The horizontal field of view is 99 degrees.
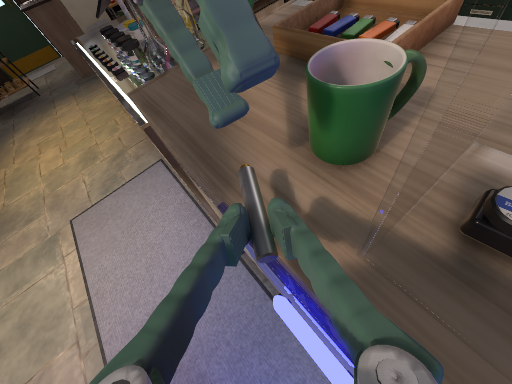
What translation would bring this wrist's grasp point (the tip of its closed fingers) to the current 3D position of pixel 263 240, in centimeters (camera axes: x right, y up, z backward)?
(0.3, -1.4, 1.5)

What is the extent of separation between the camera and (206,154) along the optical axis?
0.995 feet

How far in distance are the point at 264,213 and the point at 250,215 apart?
0.038 feet

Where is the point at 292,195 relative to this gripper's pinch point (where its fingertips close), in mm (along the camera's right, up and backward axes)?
(37, 18, -60)

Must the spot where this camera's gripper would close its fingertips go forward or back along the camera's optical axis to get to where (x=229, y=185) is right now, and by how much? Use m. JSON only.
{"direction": "forward", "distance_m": 0.087}

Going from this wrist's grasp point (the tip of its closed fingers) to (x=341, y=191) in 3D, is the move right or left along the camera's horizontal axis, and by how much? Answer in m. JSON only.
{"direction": "right", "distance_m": 0.086}

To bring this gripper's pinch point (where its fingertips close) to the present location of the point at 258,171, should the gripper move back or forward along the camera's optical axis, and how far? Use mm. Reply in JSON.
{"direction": "forward", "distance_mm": 90}

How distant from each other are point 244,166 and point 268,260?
0.090m

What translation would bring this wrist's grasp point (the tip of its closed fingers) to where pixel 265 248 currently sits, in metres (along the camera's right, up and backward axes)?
(0.004, -0.019, 0.019)

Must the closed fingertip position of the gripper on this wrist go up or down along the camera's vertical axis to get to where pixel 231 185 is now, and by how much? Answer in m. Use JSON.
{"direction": "up", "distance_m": 0.029}

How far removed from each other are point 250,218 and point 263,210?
0.013 meters

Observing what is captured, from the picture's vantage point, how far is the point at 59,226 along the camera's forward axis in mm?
1798

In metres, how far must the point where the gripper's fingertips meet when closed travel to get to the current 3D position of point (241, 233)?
0.025

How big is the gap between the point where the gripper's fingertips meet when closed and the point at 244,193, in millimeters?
28

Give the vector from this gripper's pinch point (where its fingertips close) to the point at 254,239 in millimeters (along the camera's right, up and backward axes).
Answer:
(-4, -14, 11)

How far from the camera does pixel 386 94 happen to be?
173mm

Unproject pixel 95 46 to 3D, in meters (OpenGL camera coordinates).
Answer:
(-0.707, 0.640, -0.962)

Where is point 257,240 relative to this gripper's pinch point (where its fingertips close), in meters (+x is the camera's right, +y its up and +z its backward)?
(-0.001, -0.014, 0.014)

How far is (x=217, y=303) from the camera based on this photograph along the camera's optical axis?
1.193 meters

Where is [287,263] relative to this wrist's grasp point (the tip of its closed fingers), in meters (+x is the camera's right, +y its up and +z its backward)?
(0.026, -0.043, -0.021)
